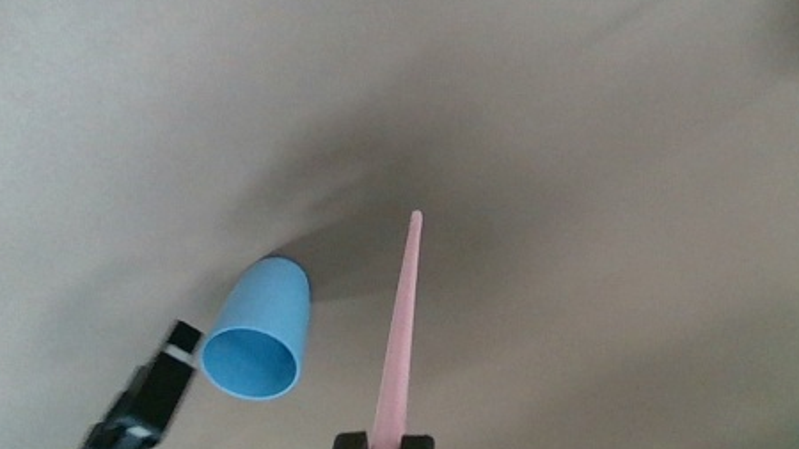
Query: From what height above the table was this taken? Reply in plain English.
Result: The camera is at 487 mm.
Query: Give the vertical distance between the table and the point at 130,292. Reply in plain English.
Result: Its height is 0 mm.
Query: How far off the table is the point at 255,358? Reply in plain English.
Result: Its height is 72 mm.
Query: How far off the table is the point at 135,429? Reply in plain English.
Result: It's 205 mm up.
